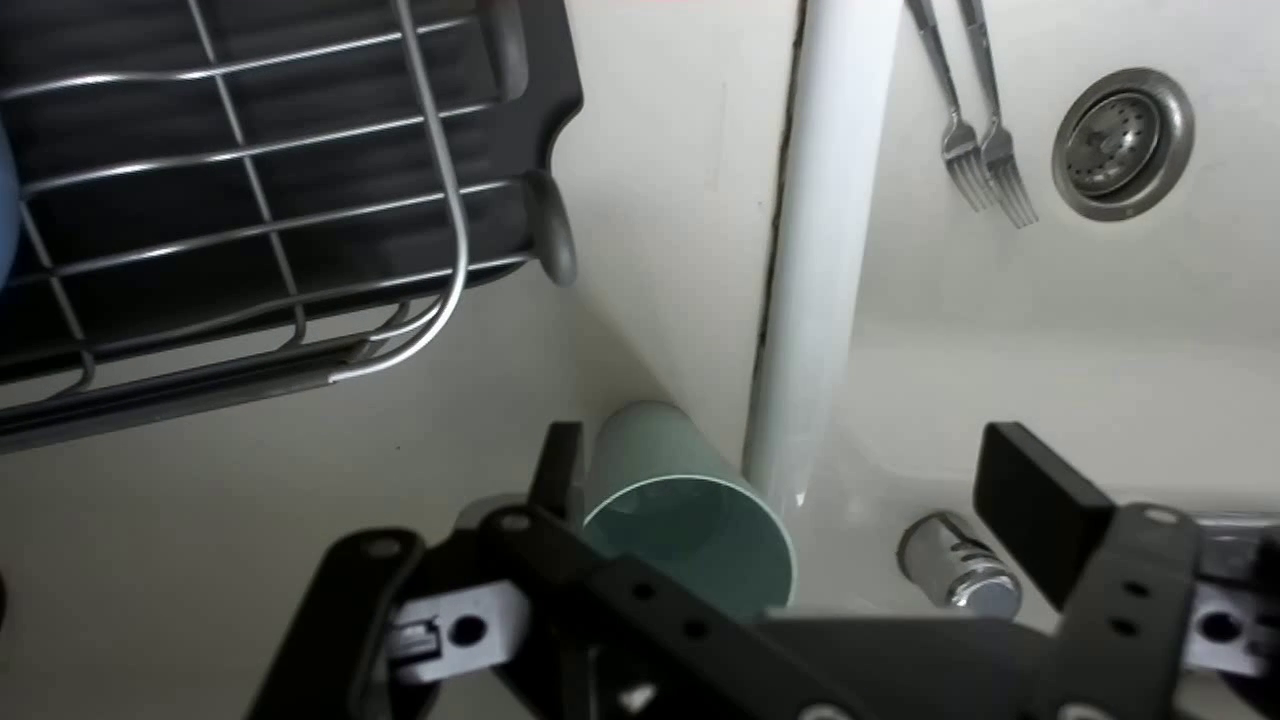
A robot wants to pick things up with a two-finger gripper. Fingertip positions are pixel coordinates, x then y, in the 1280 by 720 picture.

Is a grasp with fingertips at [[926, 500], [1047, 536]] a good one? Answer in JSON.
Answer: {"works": false, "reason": "slips"}

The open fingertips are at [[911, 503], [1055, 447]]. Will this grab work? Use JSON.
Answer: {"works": false, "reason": "misses"}

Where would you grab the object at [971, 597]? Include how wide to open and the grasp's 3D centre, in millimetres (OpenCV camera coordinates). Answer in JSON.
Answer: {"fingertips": [[879, 581], [1031, 542]], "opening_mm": 84, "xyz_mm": [167, 106, 394]}

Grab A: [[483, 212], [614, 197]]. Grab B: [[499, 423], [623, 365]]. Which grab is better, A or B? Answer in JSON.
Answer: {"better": "A", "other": "misses"}

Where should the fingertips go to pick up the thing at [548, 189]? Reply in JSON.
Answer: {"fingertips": [[503, 235], [603, 210]]}

